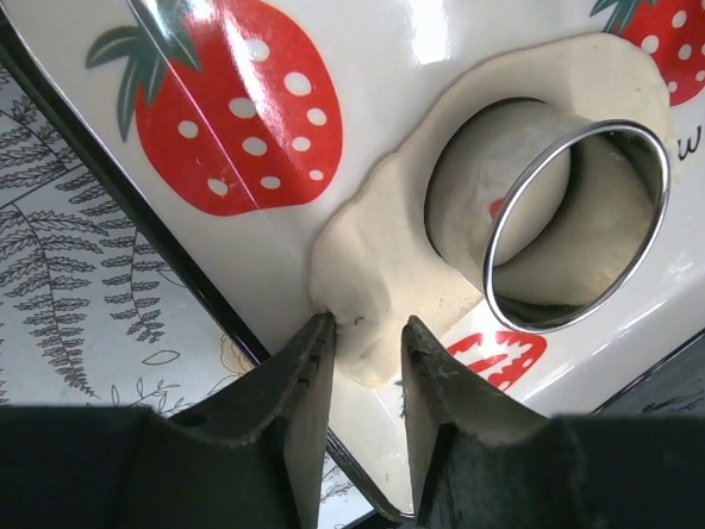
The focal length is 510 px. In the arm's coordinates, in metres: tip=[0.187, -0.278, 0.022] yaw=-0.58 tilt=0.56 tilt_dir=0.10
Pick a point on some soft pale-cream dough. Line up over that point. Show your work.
Soft pale-cream dough: at (381, 277)
Spot straight below the gripper: (357, 317)
Error right in the picture ≈ 0.009 m
Error up in the picture ≈ 0.010 m
Picture right, in the arm's axes = (cos(yaw), sin(yaw)) = (cos(-0.58), sin(-0.58)) = (0.836, -0.548)
Picture up, in the arm's axes = (-sin(yaw), cos(yaw)) = (0.548, 0.836)
Move = error right × picture right + error up × picture up = 0.009 × (0.836, -0.548) + 0.010 × (0.548, 0.836) = (0.013, 0.003) m
Goal = tip + move = (0.187, -0.278) + (0.013, 0.003) = (0.200, -0.275) m
Length of the move = √(0.013² + 0.003²) = 0.013 m
Lined up already (within 0.02 m)? 0.013 < 0.02, so yes
